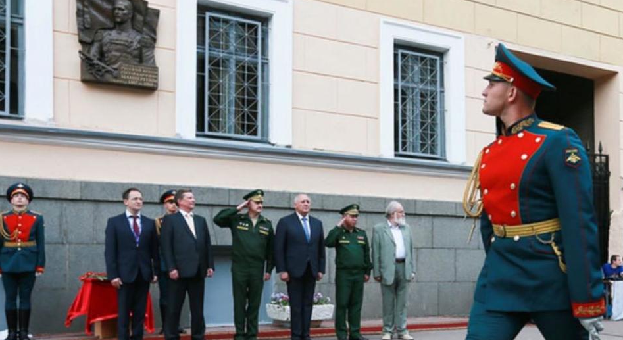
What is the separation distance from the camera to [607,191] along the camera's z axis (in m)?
18.4

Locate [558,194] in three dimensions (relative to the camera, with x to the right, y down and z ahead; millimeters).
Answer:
(1228, 121, 4613)

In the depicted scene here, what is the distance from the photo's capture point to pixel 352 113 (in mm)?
14750

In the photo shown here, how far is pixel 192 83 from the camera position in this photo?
12.9 m

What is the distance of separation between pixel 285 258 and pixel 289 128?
280 centimetres

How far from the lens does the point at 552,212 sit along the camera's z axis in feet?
15.5

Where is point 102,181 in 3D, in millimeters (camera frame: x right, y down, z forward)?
(-2709, 145, 12016)

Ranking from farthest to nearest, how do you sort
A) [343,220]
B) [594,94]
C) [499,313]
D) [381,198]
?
[594,94] > [381,198] > [343,220] > [499,313]

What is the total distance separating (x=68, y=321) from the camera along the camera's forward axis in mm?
11175

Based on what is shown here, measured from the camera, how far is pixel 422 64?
52.7 ft

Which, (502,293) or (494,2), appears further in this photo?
(494,2)

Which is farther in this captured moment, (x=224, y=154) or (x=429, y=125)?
(x=429, y=125)

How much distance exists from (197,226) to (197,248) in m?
0.30

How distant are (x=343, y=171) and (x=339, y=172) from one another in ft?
0.32

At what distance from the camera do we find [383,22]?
49.9 ft

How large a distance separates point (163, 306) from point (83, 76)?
3099 mm

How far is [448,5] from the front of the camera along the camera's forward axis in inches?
635

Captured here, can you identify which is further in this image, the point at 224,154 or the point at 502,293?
the point at 224,154

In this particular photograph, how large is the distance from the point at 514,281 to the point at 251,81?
9512 mm

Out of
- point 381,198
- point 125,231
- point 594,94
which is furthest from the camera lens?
point 594,94

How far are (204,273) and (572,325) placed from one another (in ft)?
22.0

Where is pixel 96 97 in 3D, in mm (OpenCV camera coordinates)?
(-2786, -937, 12014)

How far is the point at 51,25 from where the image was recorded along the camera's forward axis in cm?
1168
